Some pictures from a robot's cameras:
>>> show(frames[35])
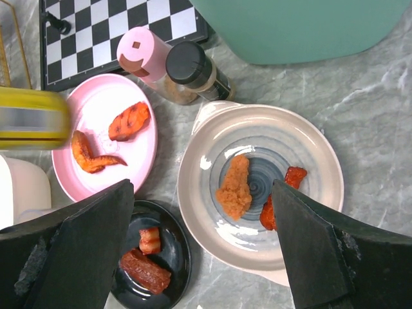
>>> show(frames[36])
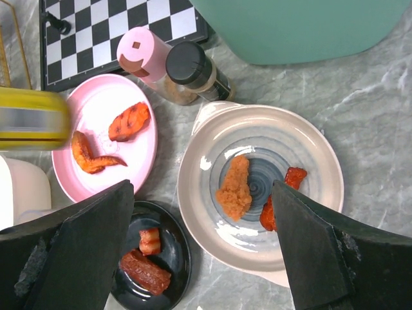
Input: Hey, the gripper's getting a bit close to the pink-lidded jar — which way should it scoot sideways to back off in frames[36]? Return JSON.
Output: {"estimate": "right"}
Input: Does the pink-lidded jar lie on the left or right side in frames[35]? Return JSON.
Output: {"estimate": "left"}
